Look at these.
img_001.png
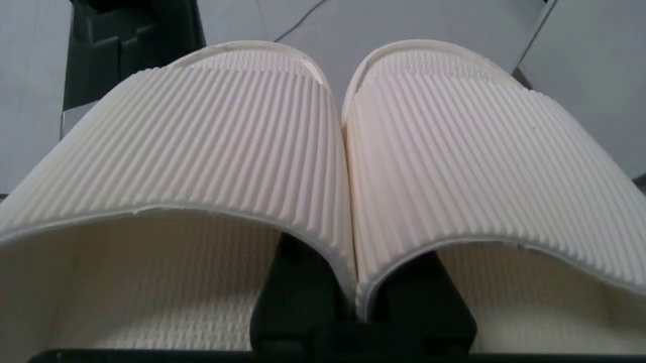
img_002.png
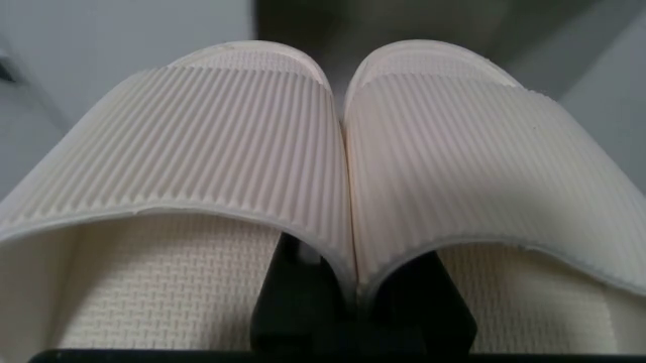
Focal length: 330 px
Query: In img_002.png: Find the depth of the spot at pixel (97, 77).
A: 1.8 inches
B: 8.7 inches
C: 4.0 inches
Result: B
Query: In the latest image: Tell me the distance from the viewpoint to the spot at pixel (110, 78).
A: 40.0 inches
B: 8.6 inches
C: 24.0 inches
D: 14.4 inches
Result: B
